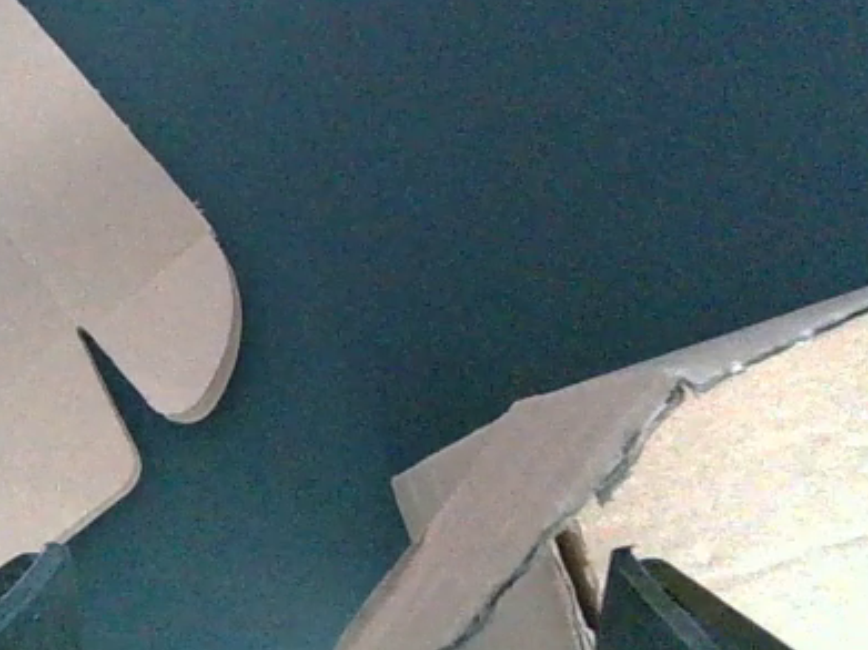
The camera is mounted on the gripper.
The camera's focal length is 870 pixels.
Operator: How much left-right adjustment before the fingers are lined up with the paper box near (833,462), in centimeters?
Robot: 7.0 centimeters to the right
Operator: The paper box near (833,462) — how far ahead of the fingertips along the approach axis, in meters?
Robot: 0.030 meters
